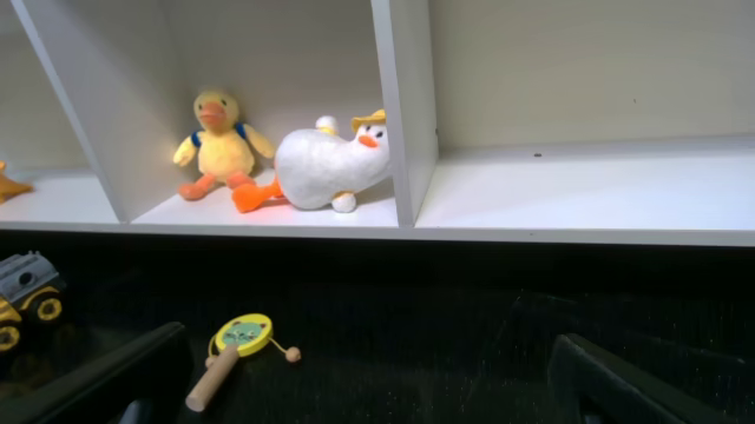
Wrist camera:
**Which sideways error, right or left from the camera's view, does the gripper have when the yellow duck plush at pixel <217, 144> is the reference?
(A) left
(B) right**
B

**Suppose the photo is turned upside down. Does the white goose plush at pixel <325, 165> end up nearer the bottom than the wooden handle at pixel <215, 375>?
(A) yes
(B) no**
A

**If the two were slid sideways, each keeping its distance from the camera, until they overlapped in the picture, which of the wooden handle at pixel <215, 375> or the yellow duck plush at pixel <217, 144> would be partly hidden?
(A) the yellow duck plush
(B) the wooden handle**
A

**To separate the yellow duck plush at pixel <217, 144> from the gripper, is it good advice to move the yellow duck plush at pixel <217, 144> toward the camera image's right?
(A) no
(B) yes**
A

